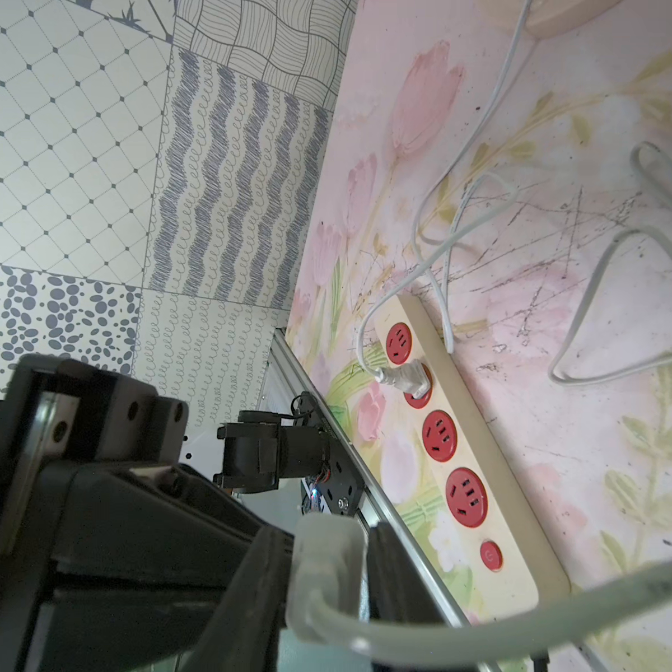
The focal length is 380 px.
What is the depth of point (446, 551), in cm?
32.0
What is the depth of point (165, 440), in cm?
15.1
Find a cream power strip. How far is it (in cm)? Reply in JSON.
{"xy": [521, 579], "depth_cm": 22.8}
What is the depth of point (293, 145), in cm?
66.4
